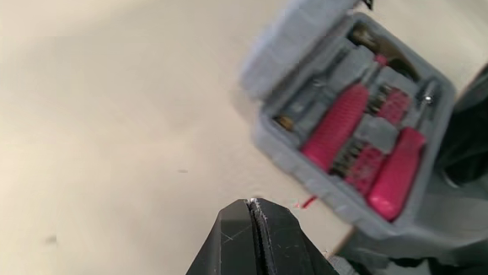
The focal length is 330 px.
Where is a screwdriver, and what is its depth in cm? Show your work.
Pixel: (342, 117)
Opposite edges: (335, 101), (360, 118)
Size in the image = √((360 − 335)² + (118 − 101)²) = 30 px
True size ≈ 2.2 cm
Distance = focal length × true size ÷ size in the image = 330 × 2.2 ÷ 30 = 24.2 cm
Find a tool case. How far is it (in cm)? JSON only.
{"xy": [275, 70], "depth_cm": 19.1}
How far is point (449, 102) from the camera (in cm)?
29.4
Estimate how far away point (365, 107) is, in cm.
25.3
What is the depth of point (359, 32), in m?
0.296
